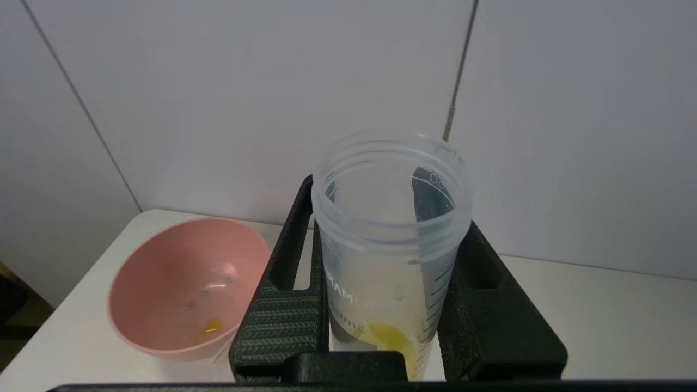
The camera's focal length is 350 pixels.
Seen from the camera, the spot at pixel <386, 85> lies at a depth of 0.321 m.
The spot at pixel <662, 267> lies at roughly 0.417 m from the camera.
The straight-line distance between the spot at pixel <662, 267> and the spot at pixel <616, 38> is 0.310 m.
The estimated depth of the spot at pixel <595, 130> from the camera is 0.316 m.
